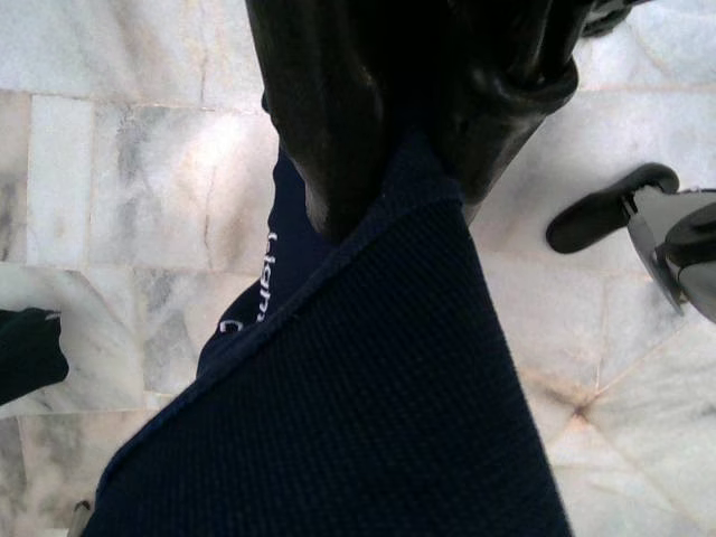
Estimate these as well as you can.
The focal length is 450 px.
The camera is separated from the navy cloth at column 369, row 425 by 5.6 cm.
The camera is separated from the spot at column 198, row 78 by 67.5 cm.
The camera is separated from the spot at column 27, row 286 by 81.8 cm.
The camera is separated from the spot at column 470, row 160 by 6.6 cm.
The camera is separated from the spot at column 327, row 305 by 6.4 cm.
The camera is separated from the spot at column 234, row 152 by 69.7 cm.
